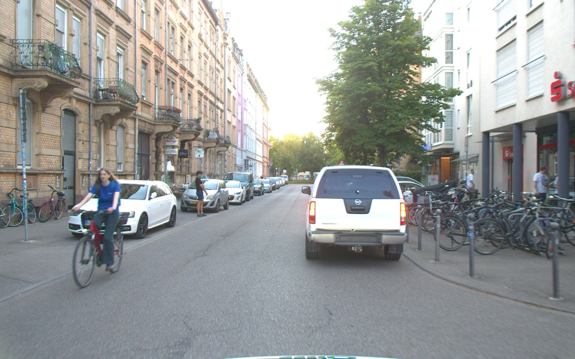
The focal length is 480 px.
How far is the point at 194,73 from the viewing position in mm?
38193

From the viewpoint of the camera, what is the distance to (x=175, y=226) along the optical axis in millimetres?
15304

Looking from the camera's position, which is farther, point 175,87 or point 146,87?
point 175,87

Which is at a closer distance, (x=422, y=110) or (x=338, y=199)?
(x=338, y=199)

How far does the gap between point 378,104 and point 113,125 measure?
45.7 ft

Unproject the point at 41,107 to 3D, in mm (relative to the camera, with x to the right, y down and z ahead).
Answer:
(-8281, -2165, 15992)

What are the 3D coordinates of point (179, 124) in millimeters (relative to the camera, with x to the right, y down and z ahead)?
(-6837, -3023, 29357)

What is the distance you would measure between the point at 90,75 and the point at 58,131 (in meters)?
3.40

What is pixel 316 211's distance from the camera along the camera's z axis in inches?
334

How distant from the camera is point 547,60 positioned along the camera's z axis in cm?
1498

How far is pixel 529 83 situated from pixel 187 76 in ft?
84.4

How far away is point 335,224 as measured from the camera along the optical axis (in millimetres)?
8434

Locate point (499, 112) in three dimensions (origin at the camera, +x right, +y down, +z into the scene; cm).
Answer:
(805, -238, 1873)

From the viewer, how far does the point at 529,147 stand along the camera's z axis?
2386 cm

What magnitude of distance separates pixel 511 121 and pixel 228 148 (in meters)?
33.9

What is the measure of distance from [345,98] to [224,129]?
2403 centimetres

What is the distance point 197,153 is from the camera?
3798 cm

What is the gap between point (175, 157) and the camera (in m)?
32.9

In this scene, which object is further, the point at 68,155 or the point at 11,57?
the point at 68,155

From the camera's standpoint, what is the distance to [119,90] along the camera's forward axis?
19.9m

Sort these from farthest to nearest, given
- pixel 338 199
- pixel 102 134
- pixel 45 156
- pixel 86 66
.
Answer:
pixel 102 134, pixel 86 66, pixel 45 156, pixel 338 199

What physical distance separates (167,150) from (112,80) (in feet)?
27.4

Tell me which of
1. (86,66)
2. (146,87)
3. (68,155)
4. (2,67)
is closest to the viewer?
(2,67)
